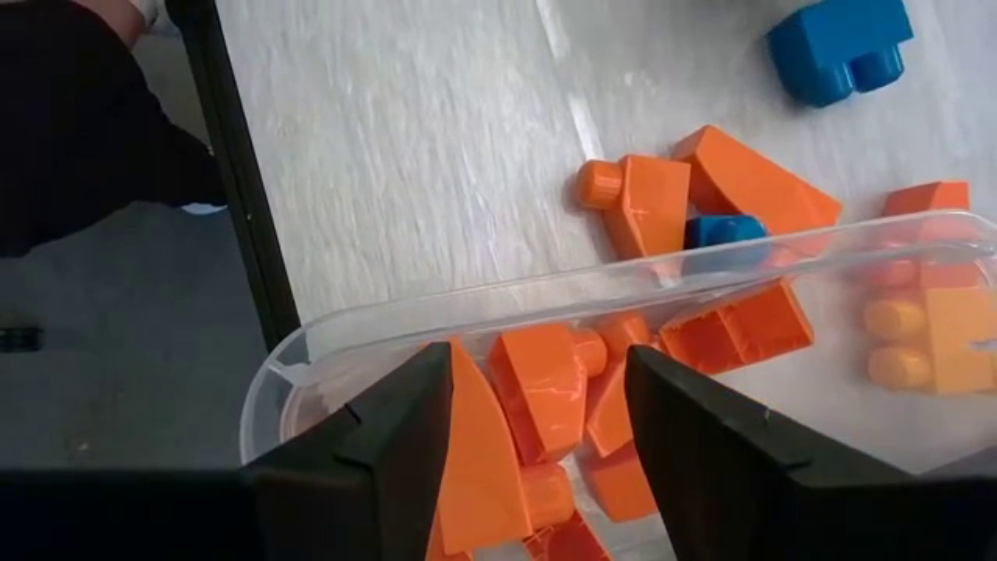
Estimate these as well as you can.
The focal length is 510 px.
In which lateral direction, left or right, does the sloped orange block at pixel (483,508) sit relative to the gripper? left
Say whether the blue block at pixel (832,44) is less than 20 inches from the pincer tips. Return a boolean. True
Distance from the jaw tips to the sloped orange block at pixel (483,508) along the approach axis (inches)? 3.0
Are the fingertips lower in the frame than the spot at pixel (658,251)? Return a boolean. True
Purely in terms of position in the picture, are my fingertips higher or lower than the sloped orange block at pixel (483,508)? Higher
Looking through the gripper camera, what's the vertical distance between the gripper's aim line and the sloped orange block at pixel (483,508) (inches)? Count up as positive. -4.6
